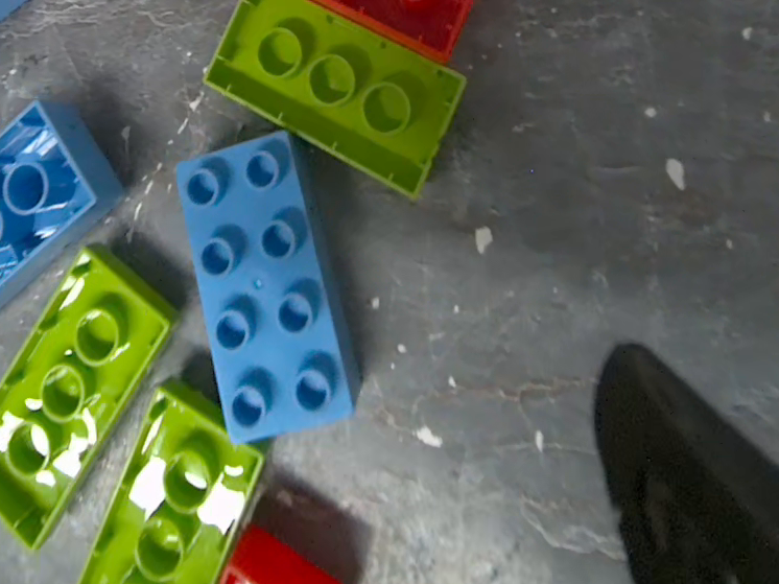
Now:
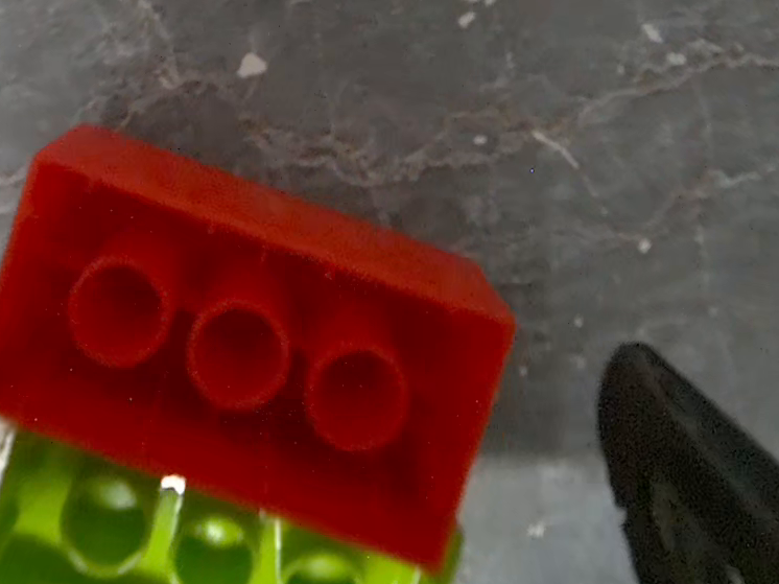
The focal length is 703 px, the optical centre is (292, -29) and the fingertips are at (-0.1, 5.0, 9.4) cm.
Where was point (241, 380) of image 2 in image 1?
out of view
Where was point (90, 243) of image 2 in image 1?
out of view
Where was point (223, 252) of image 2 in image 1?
out of view
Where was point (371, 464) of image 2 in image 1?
[418, 17]
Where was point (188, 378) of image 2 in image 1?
out of view
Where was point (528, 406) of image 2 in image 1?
[521, 58]
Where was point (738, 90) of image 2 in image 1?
out of view
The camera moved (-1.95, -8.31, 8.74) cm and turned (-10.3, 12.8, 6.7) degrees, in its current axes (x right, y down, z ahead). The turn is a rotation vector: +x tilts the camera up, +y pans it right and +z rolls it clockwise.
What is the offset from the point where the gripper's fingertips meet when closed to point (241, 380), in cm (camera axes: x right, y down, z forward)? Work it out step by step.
Match in image 1: out of view, so can't triangulate
Depth: about 8.9 cm
Right of the camera: about -0.6 cm
Down from the camera: about 4.8 cm
Offset = (right, down, depth) - fingertips = (-0.6, 4.8, 8.9) - (-0.1, 5.0, 9.4) = (-0.5, -0.2, -0.5) cm
Between the fingers? yes
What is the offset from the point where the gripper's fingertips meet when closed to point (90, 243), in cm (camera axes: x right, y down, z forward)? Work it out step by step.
Match in image 1: out of view, so can't triangulate
Depth: about 9.1 cm
Right of the camera: about -2.6 cm
Down from the camera: about 3.3 cm
Offset = (right, down, depth) - fingertips = (-2.6, 3.3, 9.1) - (-0.1, 5.0, 9.4) = (-2.5, -1.7, -0.3) cm
Between the fingers? maybe
